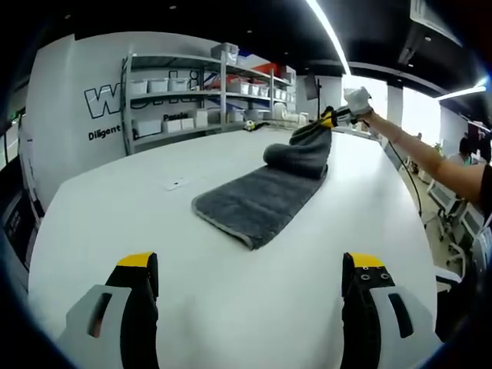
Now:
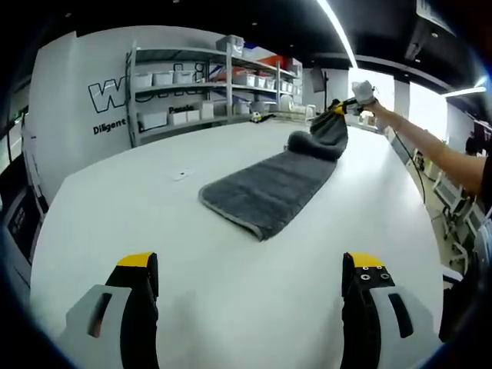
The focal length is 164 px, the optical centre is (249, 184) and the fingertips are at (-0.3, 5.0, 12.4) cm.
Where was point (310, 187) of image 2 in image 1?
[300, 196]
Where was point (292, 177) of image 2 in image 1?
[282, 187]
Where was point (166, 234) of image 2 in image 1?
[161, 242]
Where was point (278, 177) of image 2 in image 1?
[269, 188]
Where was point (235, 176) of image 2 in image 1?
[227, 186]
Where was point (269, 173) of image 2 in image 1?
[260, 183]
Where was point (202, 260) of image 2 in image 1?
[196, 267]
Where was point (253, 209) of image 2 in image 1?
[244, 219]
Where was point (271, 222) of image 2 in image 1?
[262, 232]
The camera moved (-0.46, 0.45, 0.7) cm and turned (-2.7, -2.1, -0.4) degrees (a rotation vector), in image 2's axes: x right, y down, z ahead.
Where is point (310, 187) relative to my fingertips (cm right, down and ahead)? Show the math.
In image 1: (300, 196)
Lens distortion: small
Corrected for the turn = (300, 196) rotated by (2.7, 2.1, 0.4) degrees = (306, 189)
Shift in x = 306 − 310 = -4 px, too small to triangulate
Depth by eye ≈ 30.7 cm
Right of the camera ≈ 12.0 cm
Down from the camera ≈ 0.6 cm
From the fingertips = (right, down, depth) − fingertips = (12.0, 0.6, 30.7) − (-0.3, 5.0, 12.4) = (12.3, -4.4, 18.3) cm
If I closed now, would that point be between the fingertips? no
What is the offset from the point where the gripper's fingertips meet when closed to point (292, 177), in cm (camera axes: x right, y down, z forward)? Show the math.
In image 1: (282, 187)
Lens distortion: small
Corrected for the turn = (282, 187) rotated by (2.7, 2.1, 0.4) degrees = (288, 180)
Shift in x = 288 − 292 = -4 px, too small to triangulate
Depth by eye ≈ 34.7 cm
Right of the camera ≈ 9.4 cm
Down from the camera ≈ -1.5 cm
From the fingertips = (right, down, depth) − fingertips = (9.4, -1.5, 34.7) − (-0.3, 5.0, 12.4) = (9.7, -6.5, 22.3) cm
If I closed now, would that point be between the fingertips? no
